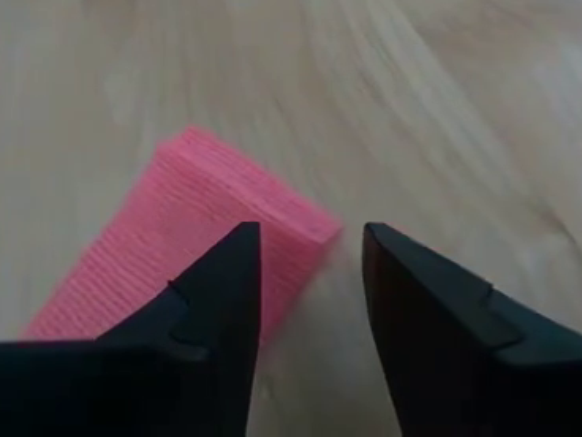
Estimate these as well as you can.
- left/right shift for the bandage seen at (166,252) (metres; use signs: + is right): -0.035
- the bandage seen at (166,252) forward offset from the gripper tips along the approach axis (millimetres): 17
